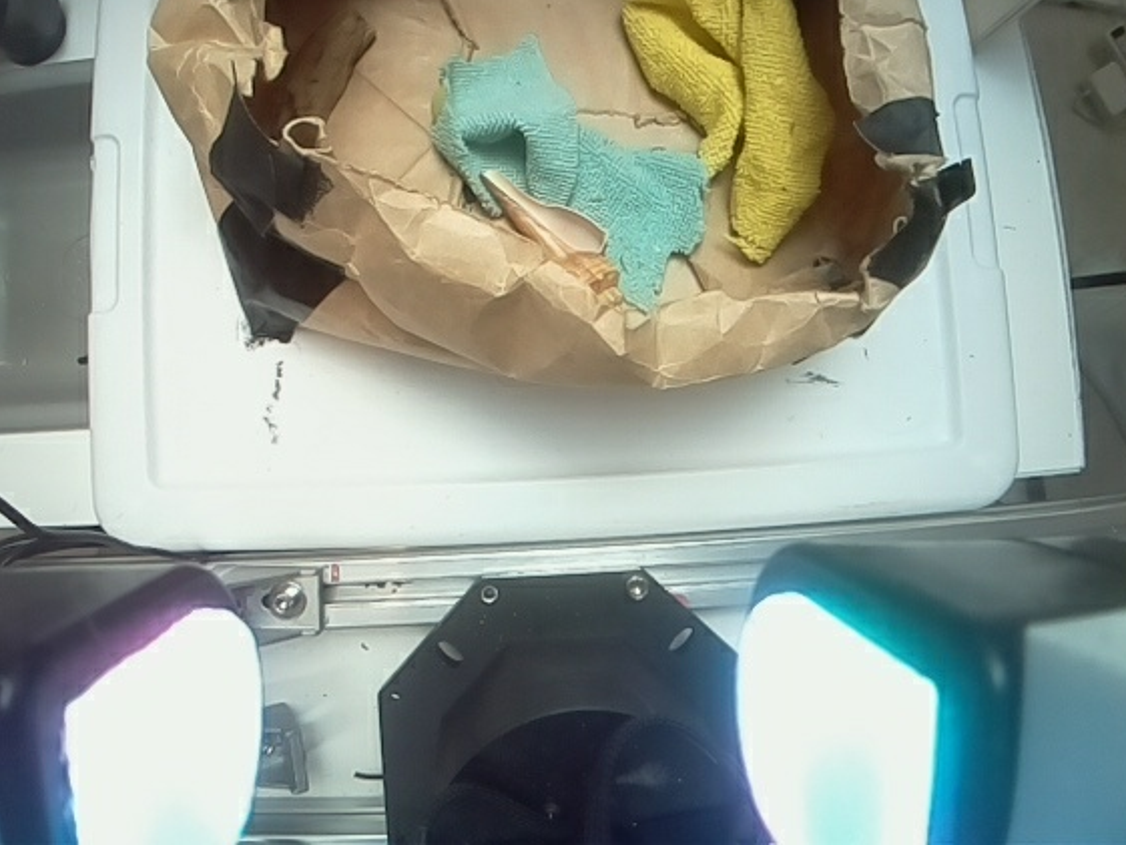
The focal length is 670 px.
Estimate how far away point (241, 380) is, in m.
0.30
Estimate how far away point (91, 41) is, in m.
0.34
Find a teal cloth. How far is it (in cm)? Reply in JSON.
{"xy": [508, 121], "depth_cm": 28.0}
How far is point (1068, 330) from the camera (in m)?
0.28
